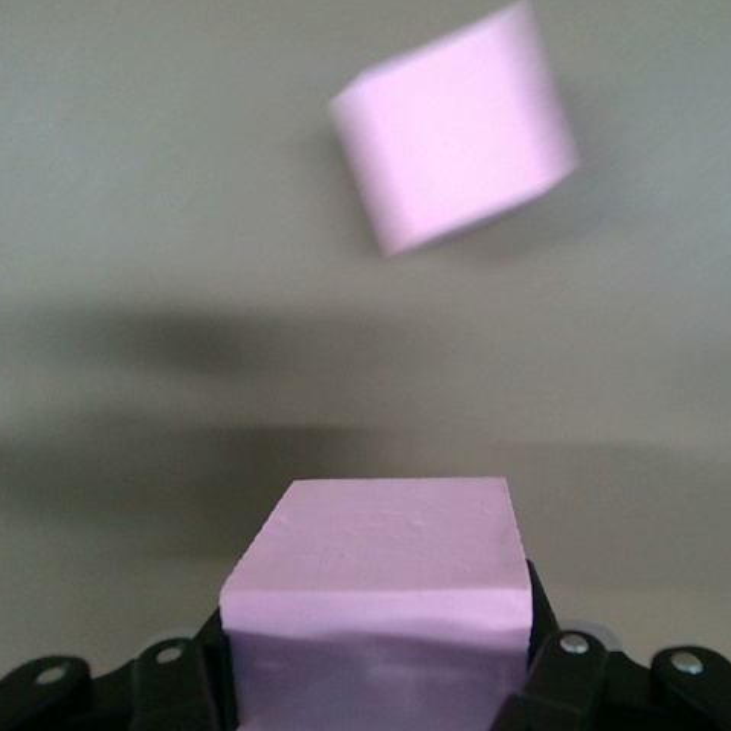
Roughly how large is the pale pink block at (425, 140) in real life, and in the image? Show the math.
Real size ~ 9.3 cm
Edge pixels: (354, 169), (553, 89)
Size in the image = sqrt((553 - 354)**2 + (169 - 89)**2) = 214 px
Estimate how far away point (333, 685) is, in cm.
11.1
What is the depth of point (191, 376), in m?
0.29
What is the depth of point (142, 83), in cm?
26.4
